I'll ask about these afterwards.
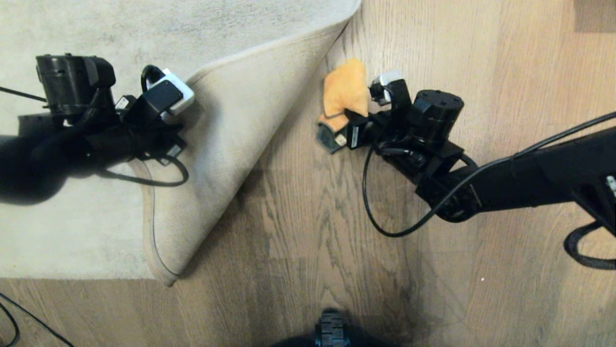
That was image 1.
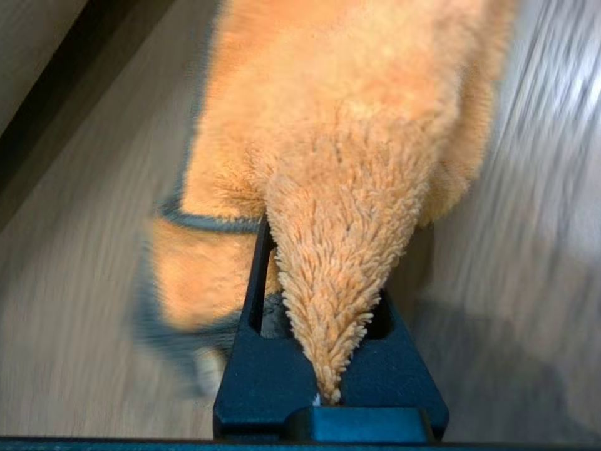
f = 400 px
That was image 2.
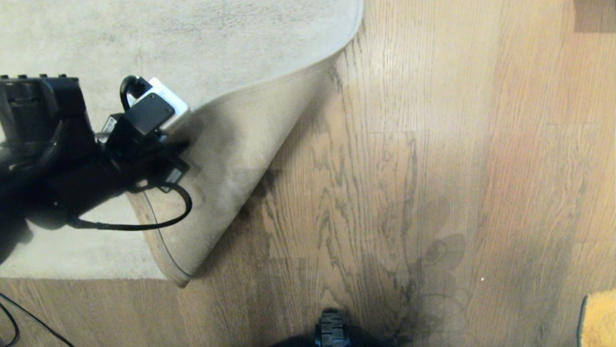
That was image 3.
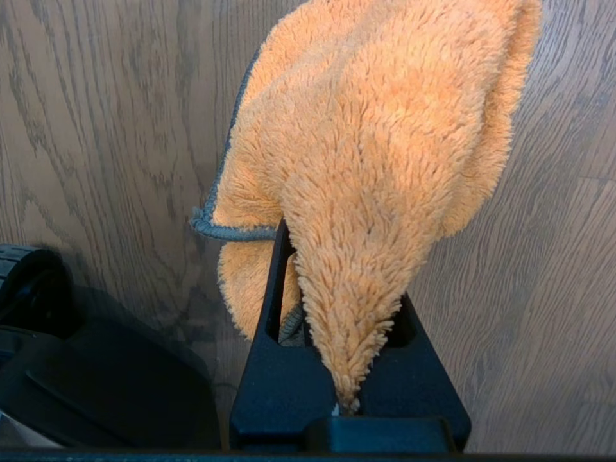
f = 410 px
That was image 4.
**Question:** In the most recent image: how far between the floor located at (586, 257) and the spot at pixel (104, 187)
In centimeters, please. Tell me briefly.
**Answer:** Straight line: 57.0 centimeters.

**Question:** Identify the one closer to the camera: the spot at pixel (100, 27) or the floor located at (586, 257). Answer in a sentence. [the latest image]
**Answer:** The closer one is the spot at pixel (100, 27).

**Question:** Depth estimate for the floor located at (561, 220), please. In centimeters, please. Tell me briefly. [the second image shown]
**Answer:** 11.9 centimeters or so.

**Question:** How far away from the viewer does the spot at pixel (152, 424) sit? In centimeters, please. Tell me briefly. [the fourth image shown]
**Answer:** Close to 40.9 centimeters.

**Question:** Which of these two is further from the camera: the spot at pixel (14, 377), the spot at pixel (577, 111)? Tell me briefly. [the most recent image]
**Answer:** The spot at pixel (577, 111), I'd say.

